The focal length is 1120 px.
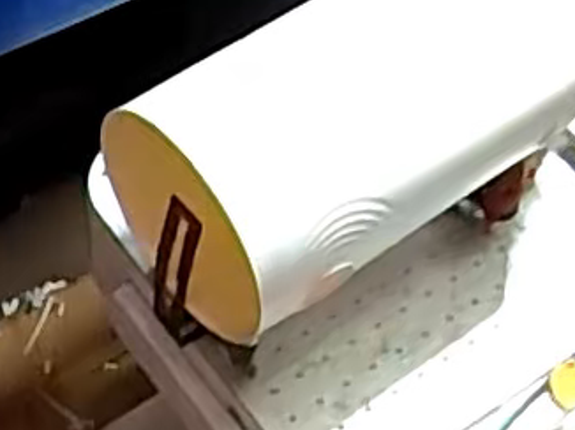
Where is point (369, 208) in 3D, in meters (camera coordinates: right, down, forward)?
(0.047, -0.003, 0.660)

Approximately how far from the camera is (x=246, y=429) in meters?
0.804

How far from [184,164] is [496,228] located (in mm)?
337

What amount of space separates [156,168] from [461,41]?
0.217 metres

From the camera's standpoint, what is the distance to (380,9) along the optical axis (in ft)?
2.414

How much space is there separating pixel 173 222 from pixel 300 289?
0.290 ft

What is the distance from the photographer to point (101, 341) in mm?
1586

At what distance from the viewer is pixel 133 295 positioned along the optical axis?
2.812ft

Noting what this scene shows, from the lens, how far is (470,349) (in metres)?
0.842

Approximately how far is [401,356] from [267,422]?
114mm

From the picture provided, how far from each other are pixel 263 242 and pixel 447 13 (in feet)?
0.708

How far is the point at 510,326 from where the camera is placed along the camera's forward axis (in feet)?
2.813

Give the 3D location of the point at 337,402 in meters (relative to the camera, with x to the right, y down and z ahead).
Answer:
(0.036, 0.136, 0.807)

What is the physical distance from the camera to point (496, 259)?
2.909ft

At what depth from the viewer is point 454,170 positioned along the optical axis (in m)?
0.694

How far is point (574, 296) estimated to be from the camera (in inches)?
34.86

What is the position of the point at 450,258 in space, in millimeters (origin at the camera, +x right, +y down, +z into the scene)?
(125, 35, 887)
